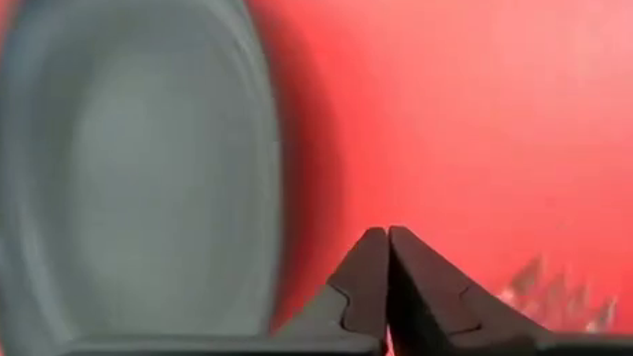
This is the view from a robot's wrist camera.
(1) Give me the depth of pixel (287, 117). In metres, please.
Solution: 0.18 metres.
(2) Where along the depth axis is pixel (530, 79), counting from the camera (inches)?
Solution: 5 inches.
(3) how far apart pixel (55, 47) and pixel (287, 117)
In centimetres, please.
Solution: 18 centimetres.
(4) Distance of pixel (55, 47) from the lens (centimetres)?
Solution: 27 centimetres.
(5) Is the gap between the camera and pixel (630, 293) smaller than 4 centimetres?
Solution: No.
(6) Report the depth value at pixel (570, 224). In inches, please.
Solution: 5 inches.
